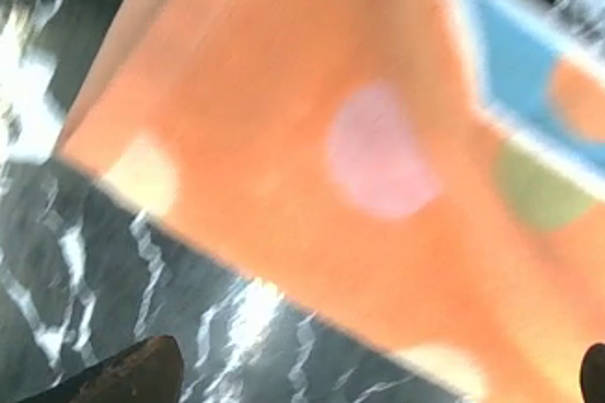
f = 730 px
Distance the end effector must still advance to draw even with the cloth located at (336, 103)?

107 mm

Work out how far left or right the cloth is from the claw.

left by 16 mm

